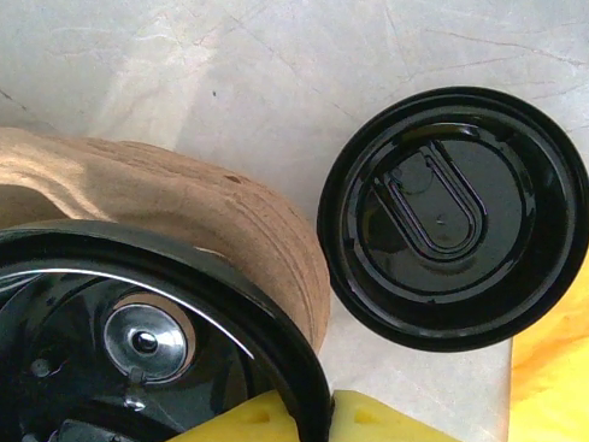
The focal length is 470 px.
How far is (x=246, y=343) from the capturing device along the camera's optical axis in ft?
0.243

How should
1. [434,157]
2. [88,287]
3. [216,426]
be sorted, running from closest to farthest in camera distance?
[216,426], [88,287], [434,157]

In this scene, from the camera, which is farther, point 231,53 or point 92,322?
point 231,53

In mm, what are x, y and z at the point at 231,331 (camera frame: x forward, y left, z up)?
(74, 10, -17)

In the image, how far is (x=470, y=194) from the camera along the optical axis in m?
0.168

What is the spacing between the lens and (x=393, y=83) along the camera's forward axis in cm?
17.6

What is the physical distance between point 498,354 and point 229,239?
0.438 feet

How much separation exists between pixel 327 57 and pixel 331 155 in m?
0.036

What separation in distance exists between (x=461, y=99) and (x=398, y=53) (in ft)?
0.124

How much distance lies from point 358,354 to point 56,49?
0.565 ft

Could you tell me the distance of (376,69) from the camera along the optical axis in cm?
17.6

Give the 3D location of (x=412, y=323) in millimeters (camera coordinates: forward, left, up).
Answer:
(167, -42, -37)

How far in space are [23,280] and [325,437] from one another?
6.3cm

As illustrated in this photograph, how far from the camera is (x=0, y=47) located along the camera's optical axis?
196mm

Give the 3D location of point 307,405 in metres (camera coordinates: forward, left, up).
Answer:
(0.077, -0.002, -0.031)

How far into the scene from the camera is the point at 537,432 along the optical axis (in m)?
0.180

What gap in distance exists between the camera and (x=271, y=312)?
76 millimetres

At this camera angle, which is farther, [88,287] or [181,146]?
[181,146]

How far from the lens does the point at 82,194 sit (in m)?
0.101

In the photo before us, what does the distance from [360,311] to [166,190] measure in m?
0.091

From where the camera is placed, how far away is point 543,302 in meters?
0.158

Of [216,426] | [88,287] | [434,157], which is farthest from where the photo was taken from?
[434,157]

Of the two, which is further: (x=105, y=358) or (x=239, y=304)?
(x=105, y=358)
